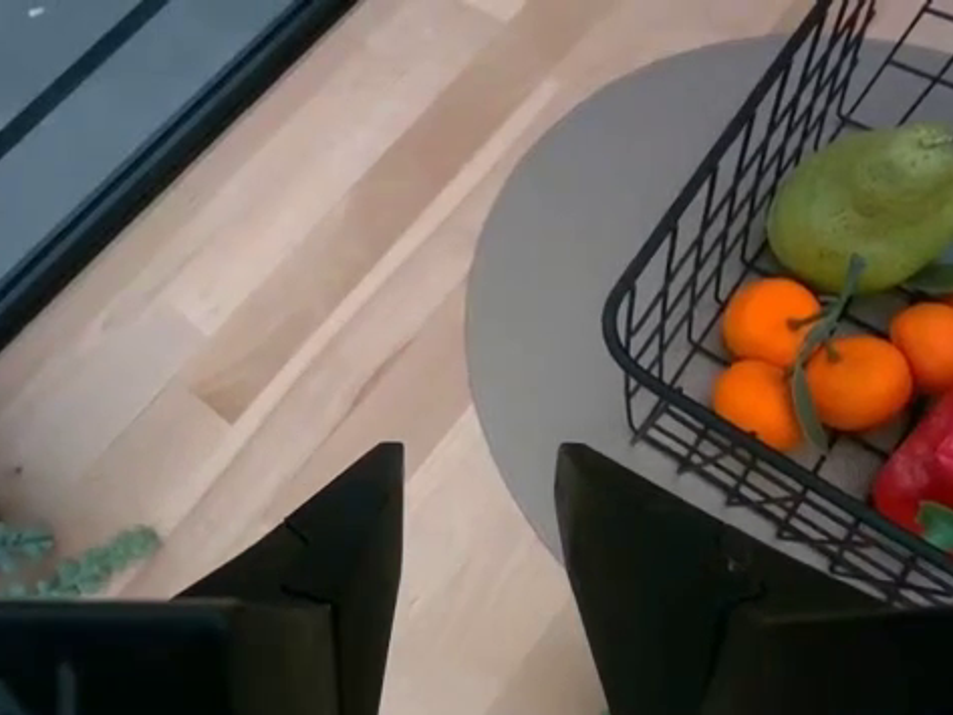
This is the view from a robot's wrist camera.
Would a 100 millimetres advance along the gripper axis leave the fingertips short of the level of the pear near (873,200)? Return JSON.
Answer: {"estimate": true}
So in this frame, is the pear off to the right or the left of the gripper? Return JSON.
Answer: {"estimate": "right"}
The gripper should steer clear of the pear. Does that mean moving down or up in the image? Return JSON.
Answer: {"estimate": "down"}
